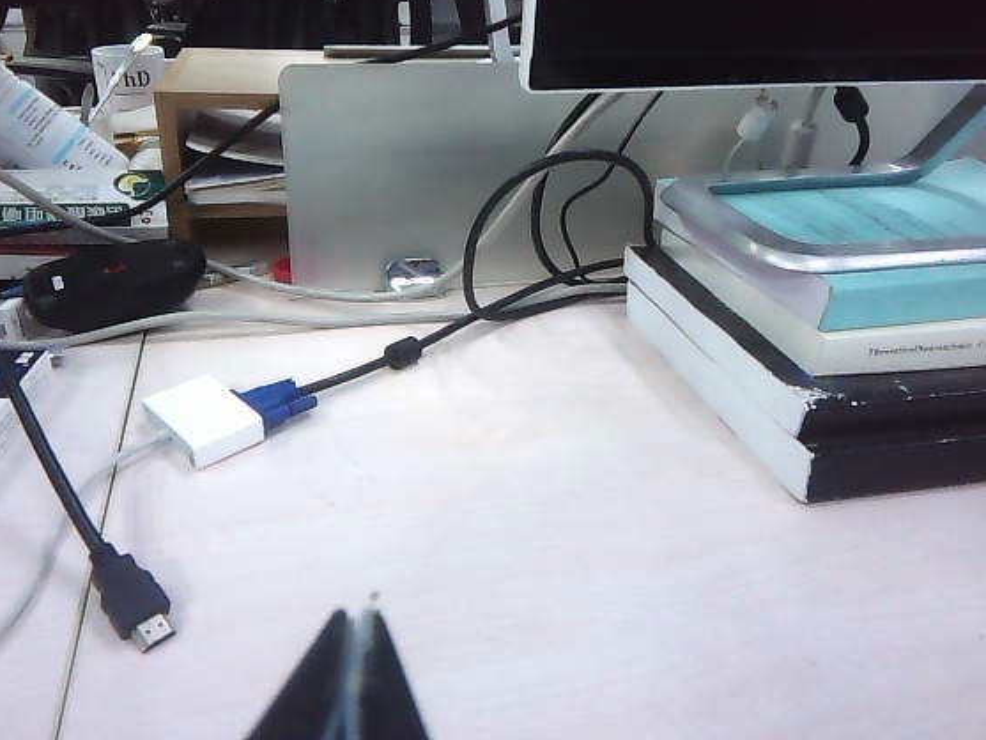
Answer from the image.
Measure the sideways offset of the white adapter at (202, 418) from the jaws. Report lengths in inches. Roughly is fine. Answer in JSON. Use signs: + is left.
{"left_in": 4}
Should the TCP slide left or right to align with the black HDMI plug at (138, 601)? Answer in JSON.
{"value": "left"}
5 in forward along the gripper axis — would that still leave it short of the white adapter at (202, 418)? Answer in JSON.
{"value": true}
